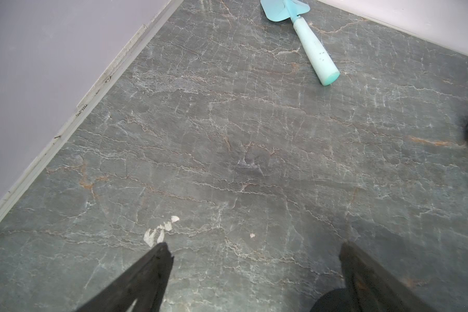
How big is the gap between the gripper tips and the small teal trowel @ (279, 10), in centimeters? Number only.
31.6

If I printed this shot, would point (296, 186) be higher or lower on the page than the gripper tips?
higher

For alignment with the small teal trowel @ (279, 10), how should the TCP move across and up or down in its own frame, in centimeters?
4.4 to the right and 15.1 up

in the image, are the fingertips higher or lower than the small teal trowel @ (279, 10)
lower

